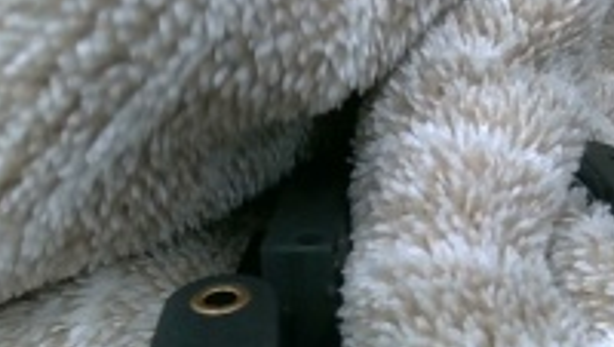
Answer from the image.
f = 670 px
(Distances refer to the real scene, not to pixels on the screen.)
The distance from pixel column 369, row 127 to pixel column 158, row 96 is 1 inch.
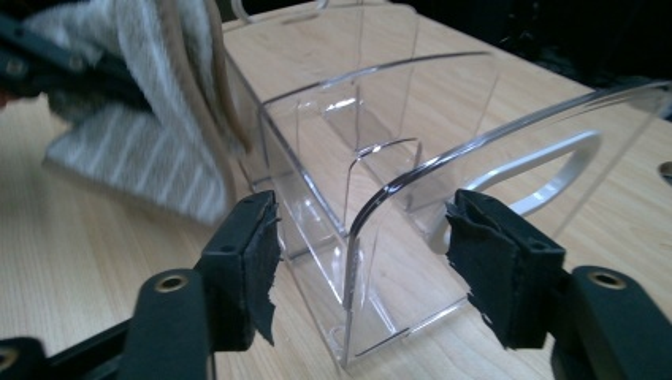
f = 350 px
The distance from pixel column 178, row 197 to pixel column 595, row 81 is 72 inches.
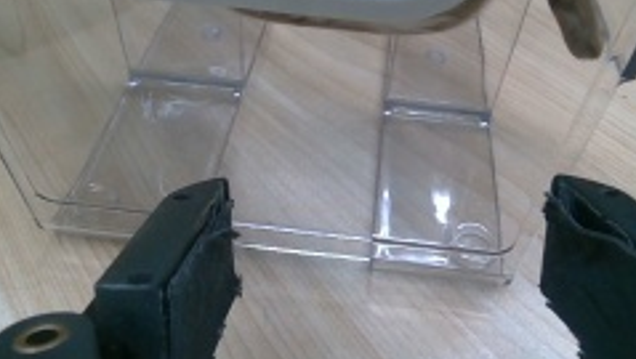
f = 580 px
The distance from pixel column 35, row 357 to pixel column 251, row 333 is 4 inches.
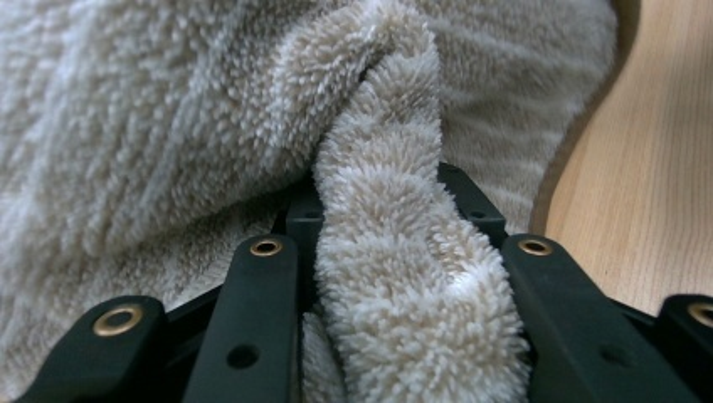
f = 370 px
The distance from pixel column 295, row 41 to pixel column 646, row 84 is 10 inches.
